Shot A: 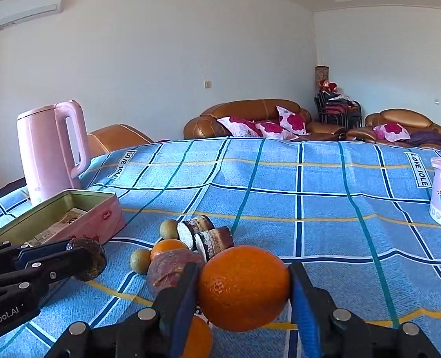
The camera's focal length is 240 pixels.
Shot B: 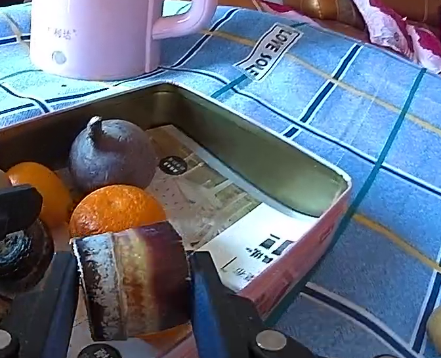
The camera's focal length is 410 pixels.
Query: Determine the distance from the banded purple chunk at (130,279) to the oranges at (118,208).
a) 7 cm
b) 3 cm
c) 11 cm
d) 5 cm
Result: a)
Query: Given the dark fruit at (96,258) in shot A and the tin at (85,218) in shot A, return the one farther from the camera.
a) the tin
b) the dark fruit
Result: a)
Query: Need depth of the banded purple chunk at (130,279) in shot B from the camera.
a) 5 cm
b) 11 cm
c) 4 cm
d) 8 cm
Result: b)
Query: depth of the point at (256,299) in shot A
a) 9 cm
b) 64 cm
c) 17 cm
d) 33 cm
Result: a)
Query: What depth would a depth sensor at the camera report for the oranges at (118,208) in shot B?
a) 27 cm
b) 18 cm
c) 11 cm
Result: b)
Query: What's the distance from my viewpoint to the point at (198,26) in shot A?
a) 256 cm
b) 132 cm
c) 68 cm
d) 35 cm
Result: a)
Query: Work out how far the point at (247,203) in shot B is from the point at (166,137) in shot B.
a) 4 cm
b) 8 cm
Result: b)
